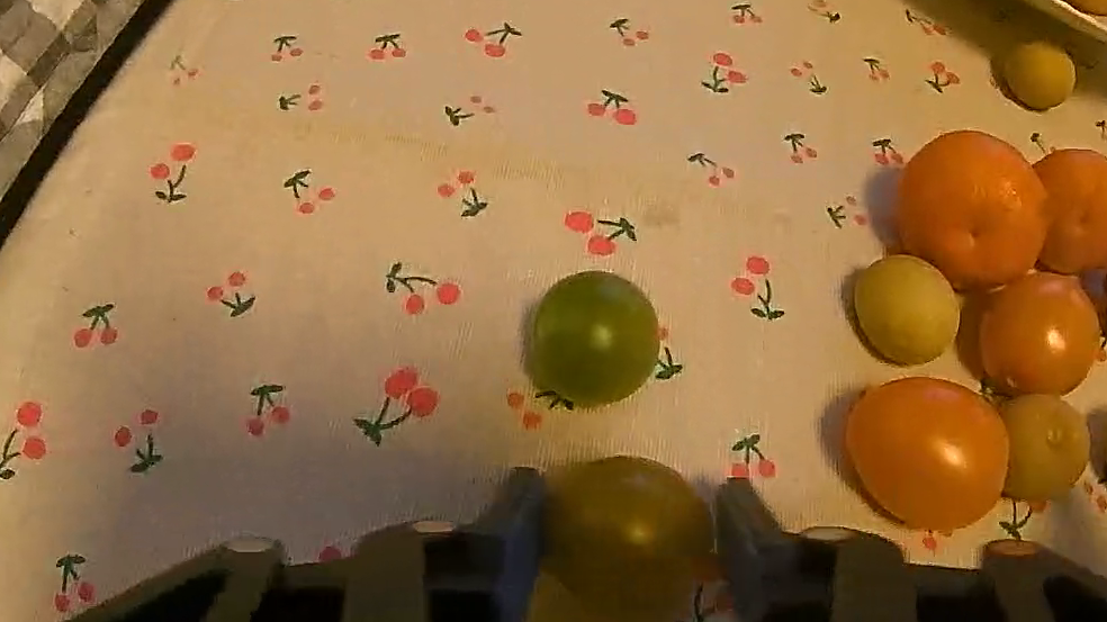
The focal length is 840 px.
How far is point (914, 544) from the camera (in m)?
0.180
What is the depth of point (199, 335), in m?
0.171
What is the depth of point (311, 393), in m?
0.170
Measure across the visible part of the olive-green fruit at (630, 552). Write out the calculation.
Actual span ~ 3.1 cm
Edges: (628, 617), (633, 457)
Span in pixels = sqrt((633 - 628)**2 + (617 - 457)**2) = 160 px
